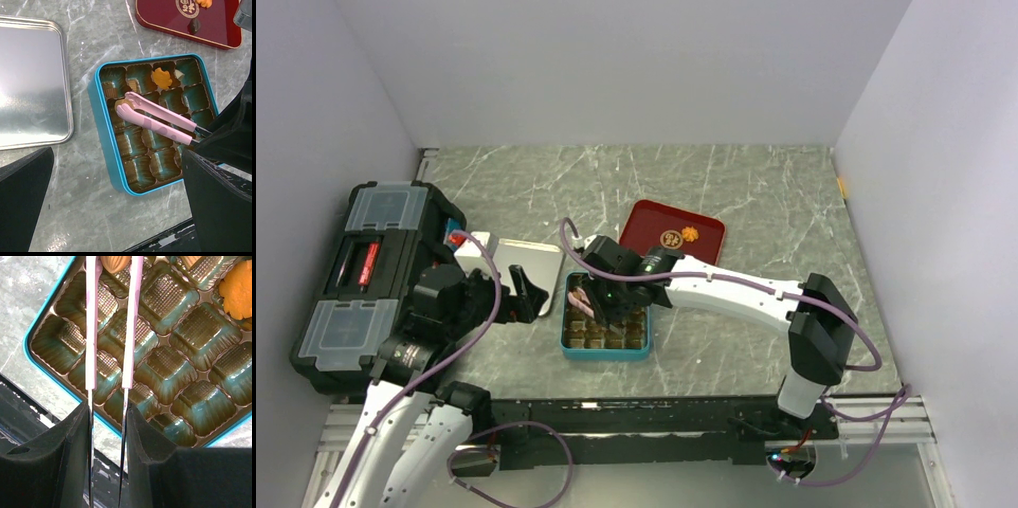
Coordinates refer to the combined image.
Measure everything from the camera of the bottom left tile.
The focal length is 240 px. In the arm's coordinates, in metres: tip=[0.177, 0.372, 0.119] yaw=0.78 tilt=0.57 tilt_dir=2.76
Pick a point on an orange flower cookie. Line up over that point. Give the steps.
Orange flower cookie: at (243, 289)
Where the gripper would land: (133, 367)
Offset right in the image ≈ 0.084 m
Offset up in the image ≈ 0.070 m
Image right, in the arm's axes = (cos(yaw), sin(yaw)) = (cos(0.78), sin(0.78)) = (0.711, 0.703)
Image up, in the arm's axes = (-sin(yaw), cos(yaw)) = (-0.703, 0.711)
Move = offset right * image right + offset up * image up = 0.084 * (0.711, 0.703) + 0.070 * (-0.703, 0.711) = (0.011, 0.109) m
Goal = tip + move = (0.177, 0.372) + (0.011, 0.109) = (0.188, 0.481) m
Length of the move = sqrt(0.011^2 + 0.109^2) = 0.110 m
Lined up to begin with (within 0.02 m)? 0.110 >= 0.02, so no
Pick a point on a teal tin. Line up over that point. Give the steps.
Teal tin: at (48, 304)
Where the gripper would land: (133, 367)
Offset right in the image ≈ -0.064 m
Offset up in the image ≈ 0.059 m
Image right, in the arm's axes = (cos(yaw), sin(yaw)) = (cos(0.78), sin(0.78)) = (0.711, 0.703)
Image up, in the arm's axes = (-sin(yaw), cos(yaw)) = (-0.703, 0.711)
Move = offset right * image right + offset up * image up = -0.064 * (0.711, 0.703) + 0.059 * (-0.703, 0.711) = (-0.087, -0.003) m
Goal = tip + move = (0.177, 0.372) + (-0.087, -0.003) = (0.090, 0.369) m
Length of the move = sqrt((-0.087)^2 + (-0.003)^2) = 0.087 m
Lined up to begin with (within 0.02 m)? 0.087 >= 0.02, so no
